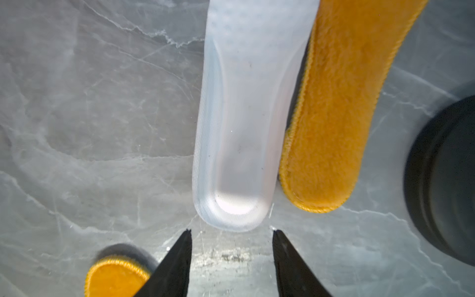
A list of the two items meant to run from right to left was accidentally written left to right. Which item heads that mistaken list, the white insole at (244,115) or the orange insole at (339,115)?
The white insole.
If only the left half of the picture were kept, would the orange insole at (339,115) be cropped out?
Yes.
